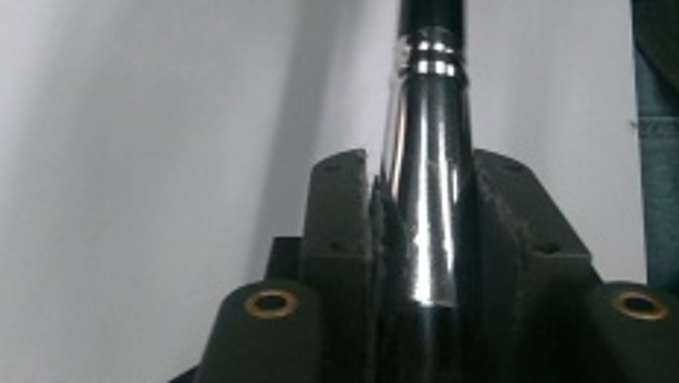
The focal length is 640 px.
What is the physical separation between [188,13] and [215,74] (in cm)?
2.5

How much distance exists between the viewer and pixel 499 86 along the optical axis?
19.7 centimetres

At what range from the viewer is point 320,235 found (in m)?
0.082

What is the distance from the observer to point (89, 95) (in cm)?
19.8

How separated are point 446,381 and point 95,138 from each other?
0.147m

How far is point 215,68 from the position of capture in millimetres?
200

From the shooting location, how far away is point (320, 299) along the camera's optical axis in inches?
2.85

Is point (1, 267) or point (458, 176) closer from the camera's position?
point (458, 176)

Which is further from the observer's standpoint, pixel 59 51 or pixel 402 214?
pixel 59 51

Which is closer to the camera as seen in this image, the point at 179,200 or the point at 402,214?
the point at 402,214

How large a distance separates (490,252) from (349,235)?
0.75 inches

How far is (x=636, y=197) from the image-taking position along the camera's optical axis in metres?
0.184

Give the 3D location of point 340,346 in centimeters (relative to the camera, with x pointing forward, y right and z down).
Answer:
(7.7, 0.0, 1.9)

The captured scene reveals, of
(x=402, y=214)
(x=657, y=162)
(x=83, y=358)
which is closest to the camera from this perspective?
(x=402, y=214)

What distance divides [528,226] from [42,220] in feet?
0.495

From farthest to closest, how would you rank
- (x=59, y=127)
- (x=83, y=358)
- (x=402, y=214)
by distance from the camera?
(x=59, y=127) > (x=83, y=358) > (x=402, y=214)

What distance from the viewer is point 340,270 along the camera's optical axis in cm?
7.7

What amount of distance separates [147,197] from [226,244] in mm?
28

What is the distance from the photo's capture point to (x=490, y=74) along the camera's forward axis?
0.199 metres

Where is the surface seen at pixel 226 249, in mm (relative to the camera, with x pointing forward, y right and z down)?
(182, -32, 16)

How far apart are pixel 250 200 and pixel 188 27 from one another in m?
0.063

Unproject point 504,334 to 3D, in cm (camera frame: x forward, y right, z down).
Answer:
(7.8, 2.0, 1.8)

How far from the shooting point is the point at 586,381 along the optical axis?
6.8 cm
